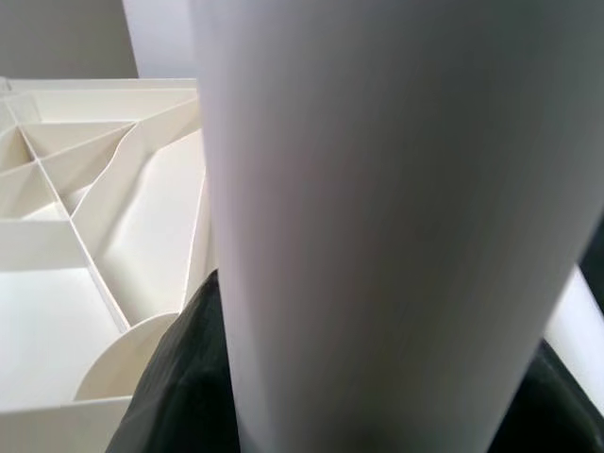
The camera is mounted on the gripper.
Prompt: Measure how far the point at <460, 267> and the point at <345, 176> are from each other. I need it in cm.
Response: 1.9cm.

Prompt: Measure how far the point at <255, 438> and the point at <360, 15> are from each other.
Options: 3.9cm | 6.2cm
Response: 6.2cm

Prompt: Measure how far the point at <534, 165> and the point at <444, 40> are from each other. I need it in cm.
Response: 1.8cm.

Prompt: The point at <255, 438> closer than the point at <444, 40>?
Options: Yes | No
Response: No

Prompt: Distance of the point at <460, 267> from the lens?
Options: 20.7cm | 9.9cm | 4.8cm
Response: 4.8cm

